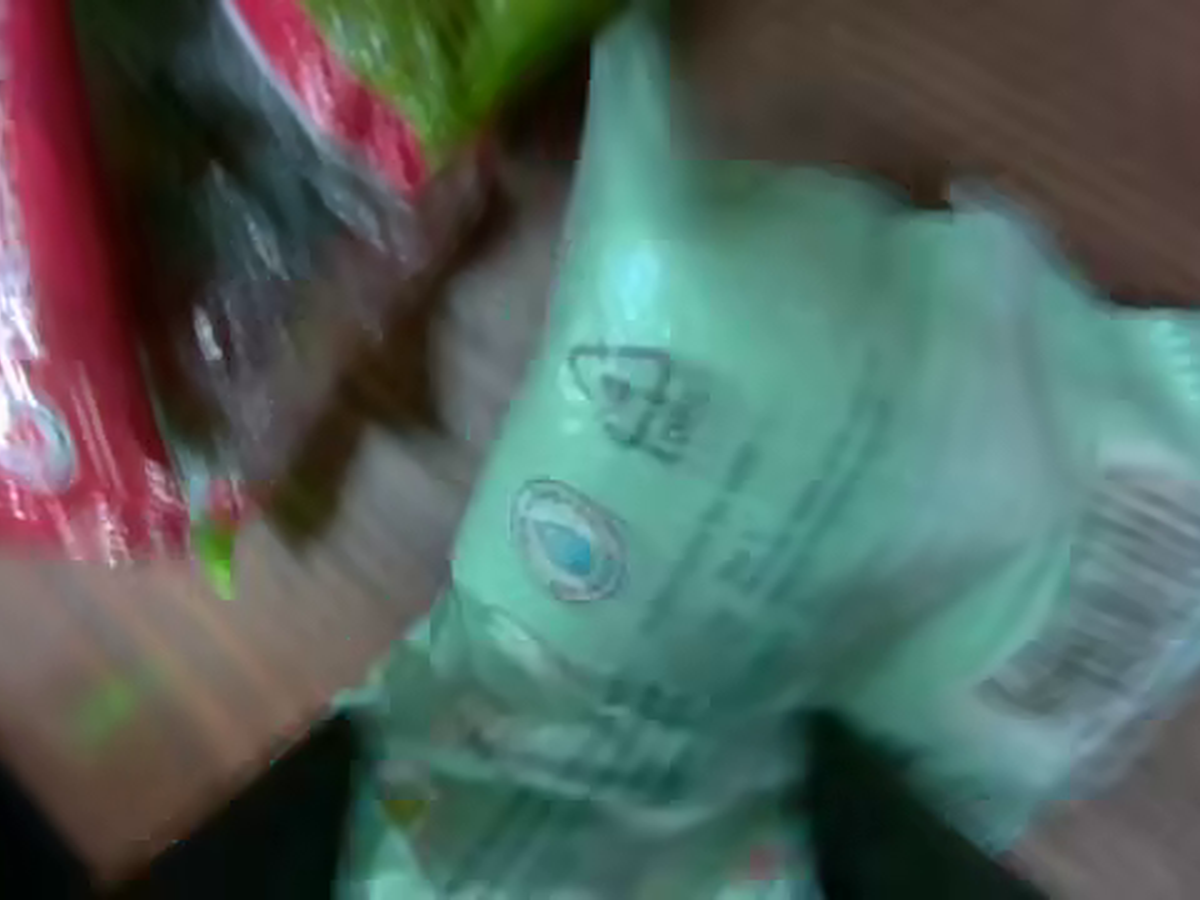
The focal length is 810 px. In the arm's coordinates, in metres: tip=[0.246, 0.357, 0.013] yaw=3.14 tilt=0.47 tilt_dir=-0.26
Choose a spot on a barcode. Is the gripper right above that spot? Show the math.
Barcode: at (1111, 608)
Spot straight below the gripper: (580, 744)
Offset right in the picture ≈ 0.051 m
Offset up in the picture ≈ 0.023 m
Picture right, in the arm's axes = (cos(yaw), sin(yaw)) = (cos(3.14), sin(3.14)) = (-1.000, 0.002)
Picture up, in the arm's axes = (-sin(yaw), cos(yaw)) = (-0.002, -1.000)
Move = offset right × picture right + offset up × picture up = 0.051 × (-1.000, 0.002) + 0.023 × (-0.002, -1.000) = (-0.051, -0.023) m
Goal = tip + move = (0.246, 0.357) + (-0.051, -0.023) = (0.195, 0.334) m
Distance to move = √((-0.051)² + (-0.023)²) = 0.056 m
Lined up (within 0.02 m)? 0.056 ≥ 0.02, so no
